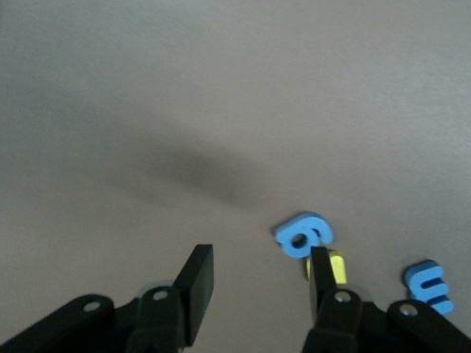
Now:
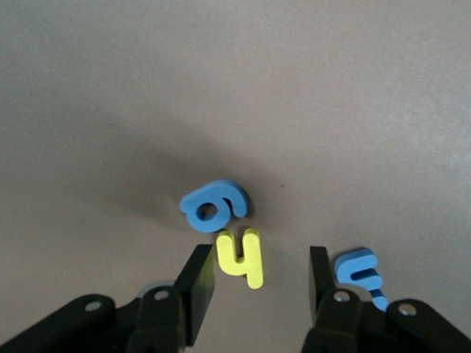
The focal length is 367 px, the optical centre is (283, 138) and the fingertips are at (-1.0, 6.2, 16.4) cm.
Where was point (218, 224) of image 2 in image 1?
[308, 250]
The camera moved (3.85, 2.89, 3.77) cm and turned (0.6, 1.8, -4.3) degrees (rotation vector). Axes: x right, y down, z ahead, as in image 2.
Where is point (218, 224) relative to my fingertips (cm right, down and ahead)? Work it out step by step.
In image 1: (308, 250)
Lens distortion: small
Without the rotation = (308, 250) rotated by (-0.6, -1.8, 4.3) degrees = (288, 255)
Disparity in x = 288 - 218 = 70 px
Pixels from centre = 288 - 283 = 5 px
Depth = (focal length * move right - pixels from centre * move ahead) / disparity = (367 * 3.85 - 5 * 3.77) / 70 = (1412.95 - 18.85) / 70 = 1394.1 / 70 = 19.9 cm
Right of the camera = (x - centre x) * depth / focal length = (218 - 283) * 19.9 / 367 = -3.5 cm
Down from the camera = (y - centre y) * depth / focal length = (224 - 138) * 19.9 / 367 = 4.7 cm
Offset = (right, down, depth) - fingertips = (-3.5, 4.7, 19.9) - (-1.0, 6.2, 16.4) = (-2.5, -1.5, 3.5) cm
Between the fingers? no
